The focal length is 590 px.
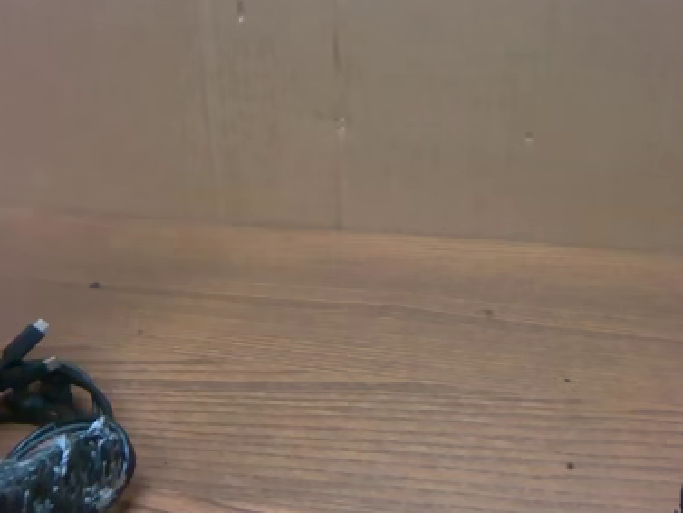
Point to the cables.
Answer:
[26,405]

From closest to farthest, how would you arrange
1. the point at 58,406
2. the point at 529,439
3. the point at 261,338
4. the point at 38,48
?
the point at 529,439 → the point at 58,406 → the point at 261,338 → the point at 38,48

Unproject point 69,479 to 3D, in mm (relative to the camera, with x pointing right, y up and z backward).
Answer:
(-39, -32, -88)

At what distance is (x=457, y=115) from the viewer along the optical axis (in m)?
0.581

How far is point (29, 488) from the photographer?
7.9 cm

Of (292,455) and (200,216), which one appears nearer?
(292,455)

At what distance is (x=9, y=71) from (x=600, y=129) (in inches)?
25.38

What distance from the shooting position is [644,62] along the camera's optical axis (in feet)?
1.695

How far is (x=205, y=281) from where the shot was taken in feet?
1.846

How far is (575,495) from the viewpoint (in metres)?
0.310

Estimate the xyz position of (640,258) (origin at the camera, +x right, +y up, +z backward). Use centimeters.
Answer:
(30.2, -0.2, -56.5)

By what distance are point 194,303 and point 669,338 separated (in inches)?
15.56

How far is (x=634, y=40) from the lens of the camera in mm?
512

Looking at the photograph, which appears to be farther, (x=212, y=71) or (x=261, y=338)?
(x=212, y=71)

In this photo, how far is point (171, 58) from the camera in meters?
0.639

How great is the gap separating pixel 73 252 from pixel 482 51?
1.518 feet

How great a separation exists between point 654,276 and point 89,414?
1.586ft

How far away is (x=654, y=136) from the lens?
21.15 inches
